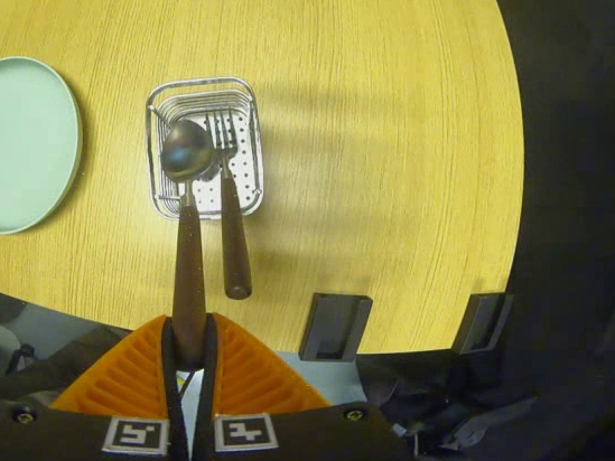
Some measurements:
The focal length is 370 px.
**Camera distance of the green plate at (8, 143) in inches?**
10.9

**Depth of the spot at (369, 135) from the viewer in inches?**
12.9

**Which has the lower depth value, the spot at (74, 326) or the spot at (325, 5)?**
spot at (325, 5)

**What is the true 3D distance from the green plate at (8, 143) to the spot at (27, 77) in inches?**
3.4

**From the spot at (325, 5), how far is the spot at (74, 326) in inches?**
49.6

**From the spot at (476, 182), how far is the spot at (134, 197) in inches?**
13.2

